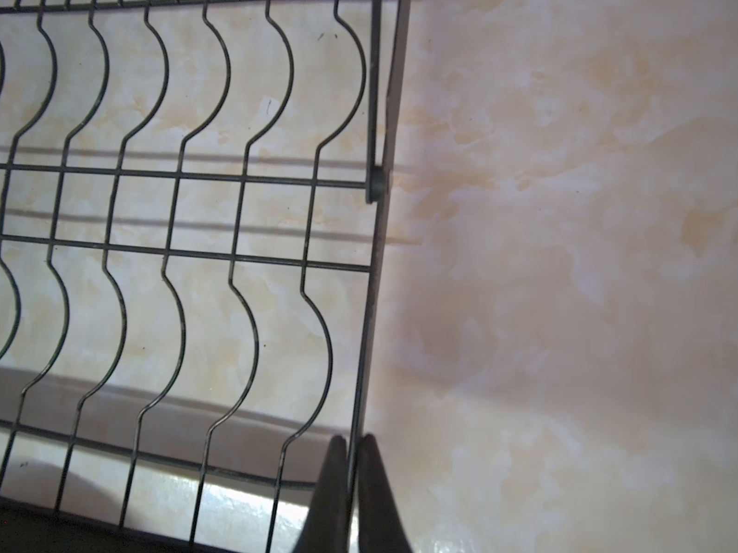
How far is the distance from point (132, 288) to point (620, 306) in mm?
251

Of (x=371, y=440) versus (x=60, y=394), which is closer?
(x=371, y=440)

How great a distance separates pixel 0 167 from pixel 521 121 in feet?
1.017

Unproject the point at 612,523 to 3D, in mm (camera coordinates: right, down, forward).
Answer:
(107, 102, 143)

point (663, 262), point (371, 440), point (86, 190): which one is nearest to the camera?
point (371, 440)

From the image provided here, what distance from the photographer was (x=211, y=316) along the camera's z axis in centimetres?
16.2

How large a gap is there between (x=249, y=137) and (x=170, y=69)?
0.219 ft

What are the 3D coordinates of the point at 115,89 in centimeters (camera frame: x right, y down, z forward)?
(-15.4, -10.6, 17.8)

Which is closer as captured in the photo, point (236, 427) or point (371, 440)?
point (371, 440)

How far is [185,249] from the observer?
0.166 metres

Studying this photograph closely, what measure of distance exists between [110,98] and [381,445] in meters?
0.244

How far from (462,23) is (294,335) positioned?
0.591 ft

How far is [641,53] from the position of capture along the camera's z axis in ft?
0.532

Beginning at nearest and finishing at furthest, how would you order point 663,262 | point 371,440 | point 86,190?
point 371,440, point 663,262, point 86,190

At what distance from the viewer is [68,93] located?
7.14 inches

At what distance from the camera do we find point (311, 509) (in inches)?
2.56

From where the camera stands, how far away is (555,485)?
0.480 ft

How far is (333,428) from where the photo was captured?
155 millimetres

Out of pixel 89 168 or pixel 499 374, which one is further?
pixel 89 168

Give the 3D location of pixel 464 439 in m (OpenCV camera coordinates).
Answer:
(0.045, 0.073, 0.151)

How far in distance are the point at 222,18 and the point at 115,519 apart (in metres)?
0.273

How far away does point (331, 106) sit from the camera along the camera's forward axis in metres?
0.169

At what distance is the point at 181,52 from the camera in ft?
0.582
